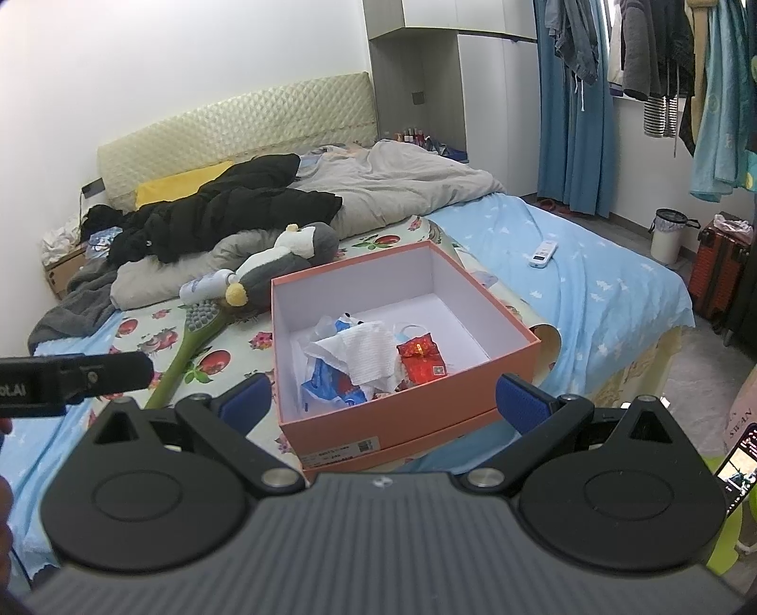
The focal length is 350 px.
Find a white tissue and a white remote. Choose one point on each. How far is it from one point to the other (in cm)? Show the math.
White tissue: pixel (364, 351), depth ≈ 49.4 cm
White remote: pixel (545, 250), depth ≈ 78.6 cm
Difference in the image plane ≈ 45.7 cm
Depth difference = 78.6 − 49.4 = 29.2 cm
Total distance = √(difference in the image plane² + depth difference²) = √(45.7² + 29.2²) = 54.2 cm
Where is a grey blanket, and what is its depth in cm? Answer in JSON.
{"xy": [85, 308], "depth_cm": 80.2}
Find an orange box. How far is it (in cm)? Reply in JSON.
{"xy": [416, 285], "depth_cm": 69.3}
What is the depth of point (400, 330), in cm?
62.7
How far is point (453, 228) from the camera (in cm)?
97.1
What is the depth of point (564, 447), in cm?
6.7
